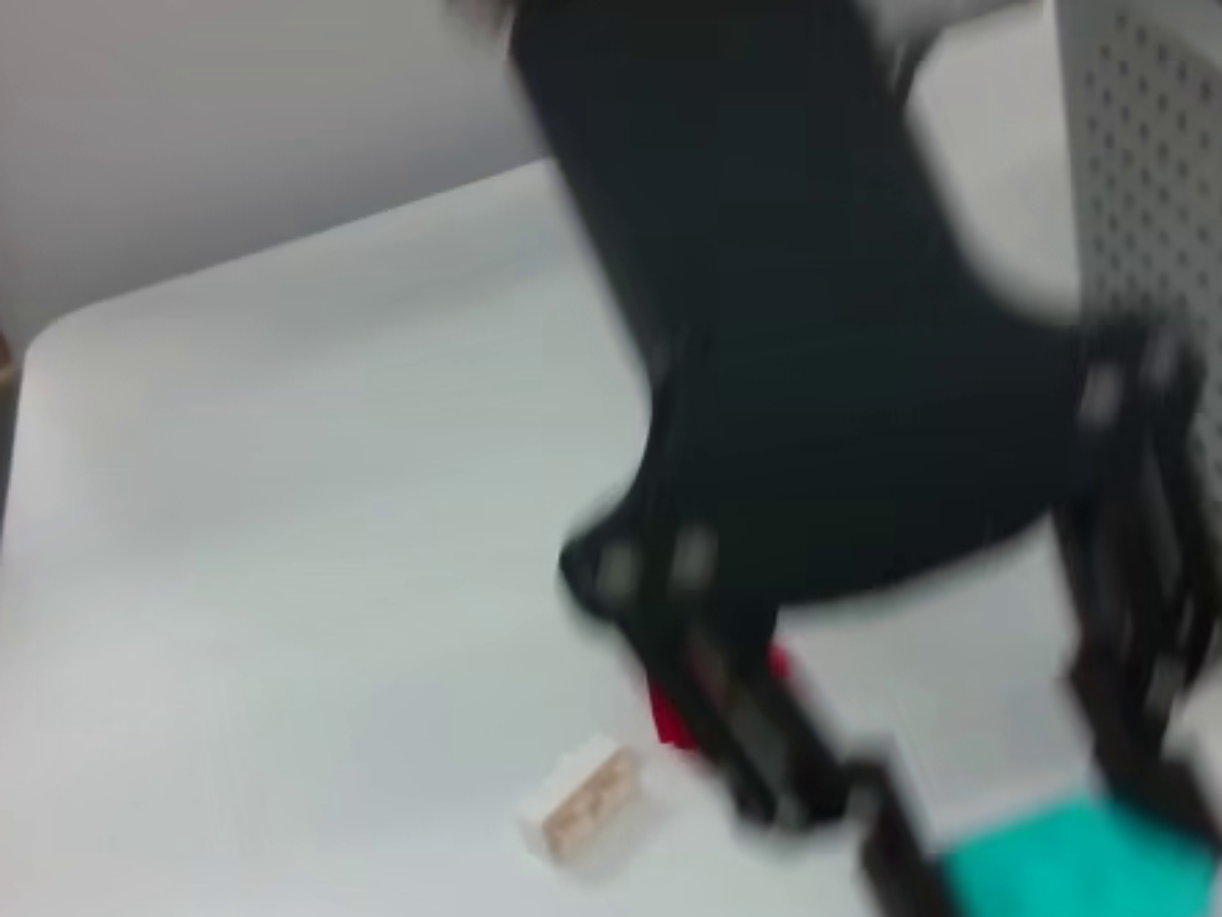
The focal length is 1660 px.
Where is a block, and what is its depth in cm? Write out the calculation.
Position in the image: (587, 786)
Endpoints: (533, 847), (623, 750)
Size in pixels = sqrt((623 - 533)^2 + (847 - 750)^2) = 132 px
Actual size: about 3.2 cm
Depth = focal length * actual size / size in pixels = 1660 * 3.2 / 132 = 40.2 cm
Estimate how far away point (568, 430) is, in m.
0.542
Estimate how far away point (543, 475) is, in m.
0.527
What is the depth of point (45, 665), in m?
0.521
